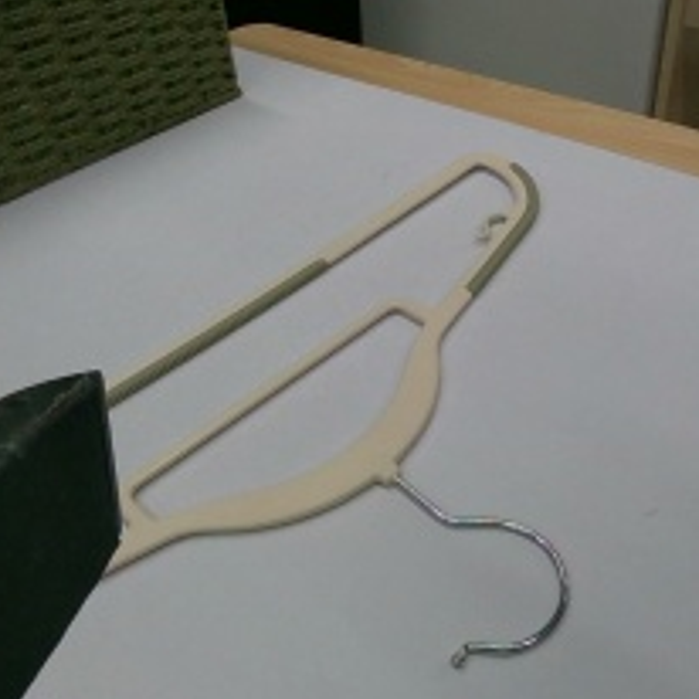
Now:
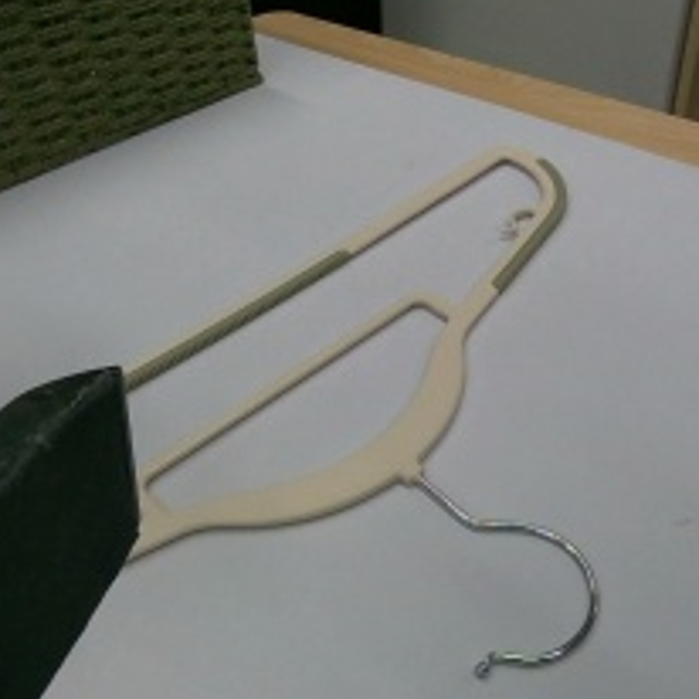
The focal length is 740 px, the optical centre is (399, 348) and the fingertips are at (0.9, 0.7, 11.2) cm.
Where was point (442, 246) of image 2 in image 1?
[418, 252]
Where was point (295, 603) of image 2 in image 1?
[277, 603]
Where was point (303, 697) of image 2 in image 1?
[285, 692]
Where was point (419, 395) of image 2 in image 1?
[395, 398]
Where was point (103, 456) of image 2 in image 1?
[81, 463]
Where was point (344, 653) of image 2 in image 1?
[324, 649]
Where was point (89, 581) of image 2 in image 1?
[65, 591]
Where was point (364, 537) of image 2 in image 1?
[344, 538]
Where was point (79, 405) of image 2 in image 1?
[55, 412]
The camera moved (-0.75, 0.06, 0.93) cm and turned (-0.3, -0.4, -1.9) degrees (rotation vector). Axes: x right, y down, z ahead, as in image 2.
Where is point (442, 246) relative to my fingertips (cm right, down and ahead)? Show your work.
In image 1: (418, 252)
Lens distortion: small
Without the rotation = (418, 252) rotated by (0.3, 0.4, 1.9) degrees = (426, 249)
Disparity in x = 426 − 442 = -16 px
Pixels from centre = 426 − 399 = 27 px
Depth = (focal length × move right − pixels from centre × move ahead) ÷ disparity = (740 × (-0.75) − 27 × 0.93) ÷ (-16) = (-555 − 25.11) ÷ (-16) = -580.11 ÷ (-16) = 36.3 cm
Right of the camera = (x − centre x) × depth ÷ focal length = (442 − 399) × 36.3 ÷ 740 = 2.1 cm
Down from the camera = (y − centre y) × depth ÷ focal length = (246 − 348) × 36.3 ÷ 740 = -5.0 cm
From the fingertips = (right, down, depth) − fingertips = (2.1, -5.0, 36.3) − (0.9, 0.7, 11.2) = (1.2, -5.7, 25.1) cm
Is that point where the fingertips would close? no
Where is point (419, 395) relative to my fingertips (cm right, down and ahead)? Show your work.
In image 1: (395, 398)
Lens distortion: small
Without the rotation = (395, 398) rotated by (0.3, 0.4, 1.9) degrees = (399, 394)
Disparity in x = 399 − 419 = -20 px
Pixels from centre = 399 − 399 = 0 px
Depth = (focal length × move right − pixels from centre × move ahead) ÷ disparity = (740 × (-0.75) − 0 × 0.93) ÷ (-20) = (-555 − 0) ÷ (-20) = -555 ÷ (-20) = 27.8 cm
Right of the camera = (x − centre x) × depth ÷ focal length = (419 − 399) × 27.8 ÷ 740 = 0.8 cm
Down from the camera = (y − centre y) × depth ÷ focal length = (395 − 348) × 27.8 ÷ 740 = 1.8 cm
From the fingertips = (right, down, depth) − fingertips = (0.8, 1.8, 27.8) − (0.9, 0.7, 11.2) = (-0.1, 1.1, 16.6) cm
Is that point where the fingertips would close? no
